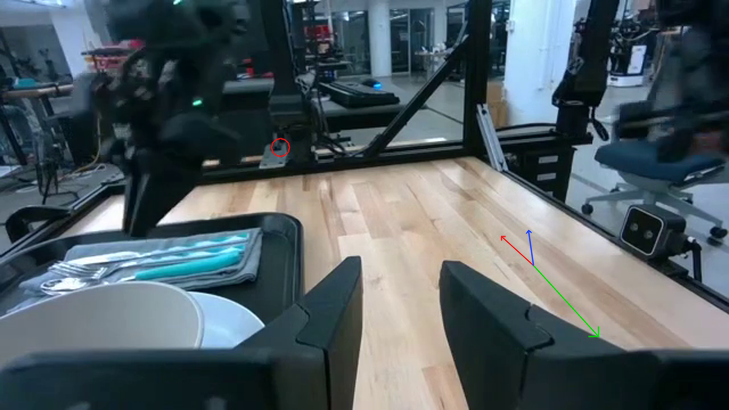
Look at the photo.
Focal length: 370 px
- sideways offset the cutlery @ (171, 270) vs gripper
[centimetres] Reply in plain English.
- The left/right gap between the gripper fingers and the cutlery @ (171, 270) measures 22.8 cm to the left.
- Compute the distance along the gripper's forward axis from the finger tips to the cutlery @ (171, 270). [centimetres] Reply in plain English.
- To be level with the cutlery @ (171, 270), the gripper must still advance 25.9 cm.
